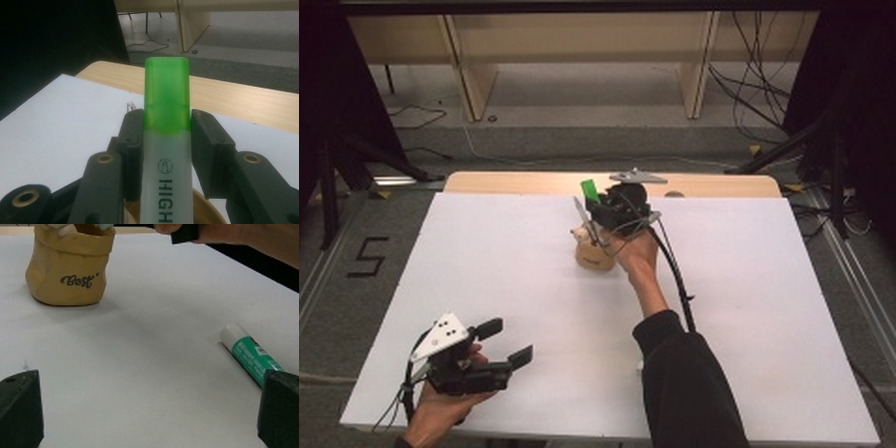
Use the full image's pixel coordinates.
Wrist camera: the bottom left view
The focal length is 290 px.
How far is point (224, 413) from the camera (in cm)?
23.8
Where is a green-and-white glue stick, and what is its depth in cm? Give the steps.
Location: (248, 354)
Edges: (239, 362), (257, 344)
Apparent size = sqrt((257 - 239)**2 + (362 - 344)**2) = 25 px
Real size ~ 2.4 cm
Distance = focal length * real size / apparent size = 290 * 2.4 / 25 = 27.8 cm
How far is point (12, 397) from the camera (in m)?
0.078
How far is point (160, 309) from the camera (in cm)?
35.2
